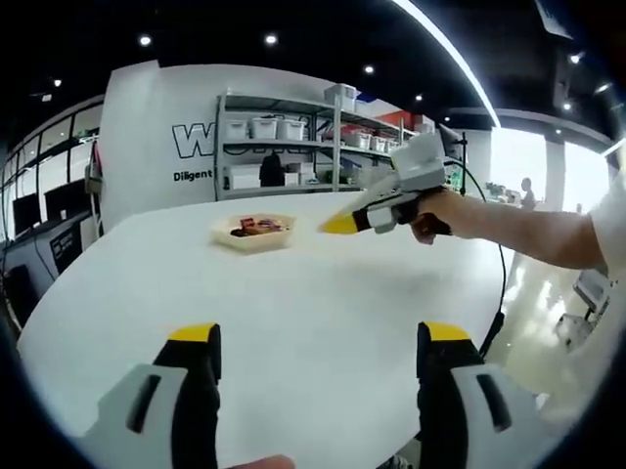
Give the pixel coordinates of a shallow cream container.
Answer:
(253, 234)

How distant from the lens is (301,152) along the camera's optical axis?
9.505 ft

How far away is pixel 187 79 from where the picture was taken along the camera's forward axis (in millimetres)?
1679

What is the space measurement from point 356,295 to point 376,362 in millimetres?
114

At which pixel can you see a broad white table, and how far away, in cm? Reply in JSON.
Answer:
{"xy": [293, 293], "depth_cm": 26.5}

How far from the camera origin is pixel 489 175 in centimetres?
369.4

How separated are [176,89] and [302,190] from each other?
2.282m

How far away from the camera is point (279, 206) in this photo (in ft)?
2.853

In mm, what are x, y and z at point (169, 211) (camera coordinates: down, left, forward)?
(-112, 706, 805)

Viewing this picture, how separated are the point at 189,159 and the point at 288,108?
1.487 m

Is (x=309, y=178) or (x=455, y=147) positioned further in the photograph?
(x=309, y=178)

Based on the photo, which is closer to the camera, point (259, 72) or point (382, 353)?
point (382, 353)

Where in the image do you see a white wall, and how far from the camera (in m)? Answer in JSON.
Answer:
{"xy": [157, 137], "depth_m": 1.725}

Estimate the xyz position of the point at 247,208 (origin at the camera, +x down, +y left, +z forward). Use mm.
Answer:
(-111, 290, 833)

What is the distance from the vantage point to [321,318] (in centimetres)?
21.8

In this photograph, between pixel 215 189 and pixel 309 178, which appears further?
pixel 309 178

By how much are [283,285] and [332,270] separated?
0.088m

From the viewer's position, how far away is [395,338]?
18.1 centimetres

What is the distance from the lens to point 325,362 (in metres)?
0.157

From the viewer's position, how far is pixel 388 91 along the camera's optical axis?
10.896 feet
